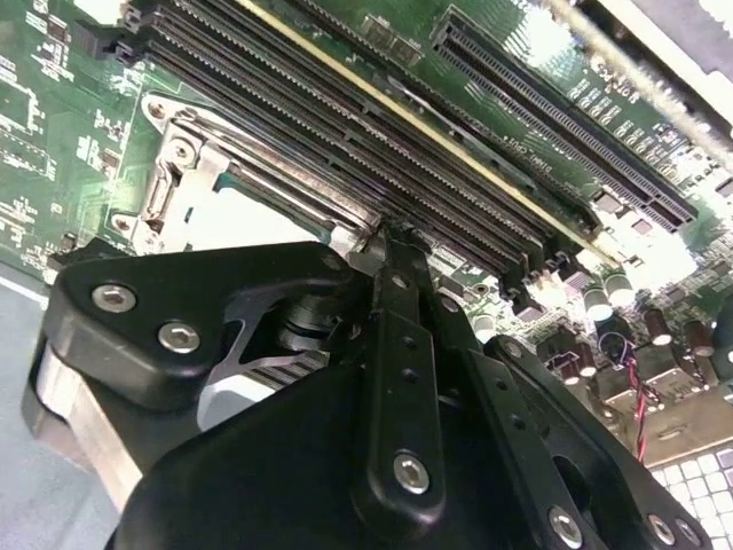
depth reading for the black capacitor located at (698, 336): 161 millimeters
